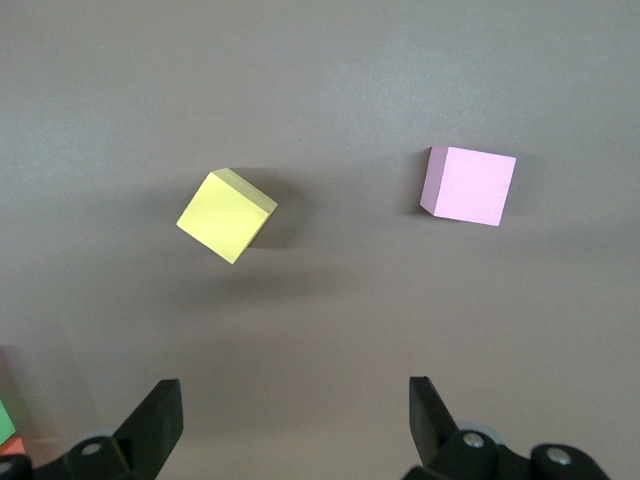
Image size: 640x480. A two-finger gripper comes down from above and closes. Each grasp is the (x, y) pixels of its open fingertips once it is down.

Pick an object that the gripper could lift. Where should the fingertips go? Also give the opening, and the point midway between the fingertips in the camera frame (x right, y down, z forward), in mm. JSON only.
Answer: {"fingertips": [[460, 222], [465, 142]], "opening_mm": 74, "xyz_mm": [131, -54, 359]}

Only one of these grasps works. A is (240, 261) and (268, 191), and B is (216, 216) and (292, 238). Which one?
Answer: A

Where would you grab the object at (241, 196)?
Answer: [[194, 187], [266, 238]]

